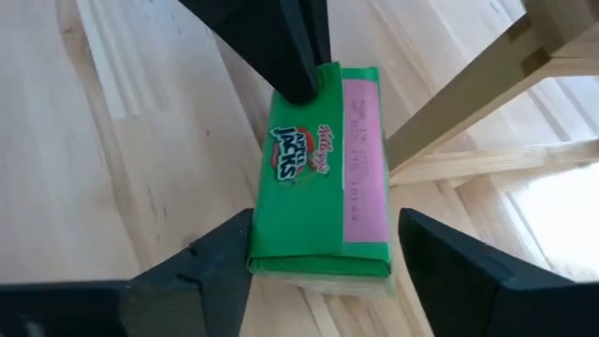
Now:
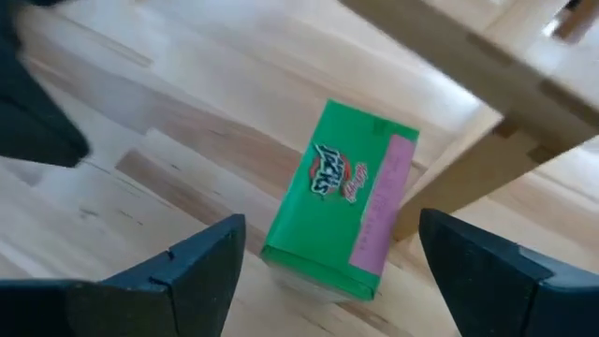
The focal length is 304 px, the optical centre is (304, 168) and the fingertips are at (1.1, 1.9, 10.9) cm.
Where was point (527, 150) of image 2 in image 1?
[523, 57]
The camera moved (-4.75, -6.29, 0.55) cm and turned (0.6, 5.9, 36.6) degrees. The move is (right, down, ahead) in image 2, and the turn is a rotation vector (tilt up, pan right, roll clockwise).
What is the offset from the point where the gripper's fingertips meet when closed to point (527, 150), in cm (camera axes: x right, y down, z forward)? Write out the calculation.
Same point in image 1: (523, 57)
Lens distortion: small
Without the rotation = (523, 57) rotated by (-0.6, -5.9, -36.6) degrees = (380, -27)
Shift in y = -27 − 150 = -177 px
Pixels from centre = -27 − 168 = -195 px
Depth = (focal length × move down − pixels from centre × move ahead) / shift = (304 × (-6.29) − (-195) × 0.55) / (-177) = (-1912.16 − (-107.25)) / (-177) = -1804.91 / (-177) = 10.2 cm
Right of the camera = (x − centre x) × depth / focal length = (527 − 304) × 10.2 / 304 = 7.5 cm
Down from the camera = (y − centre y) × depth / focal length = (150 − 168) × 10.2 / 304 = -0.6 cm
From the fingertips = (right, down, depth) − fingertips = (7.5, -0.6, 10.2) − (1.1, 1.9, 10.9) = (6.4, -2.5, -0.7) cm
Would the fingertips close on that exact spot? no
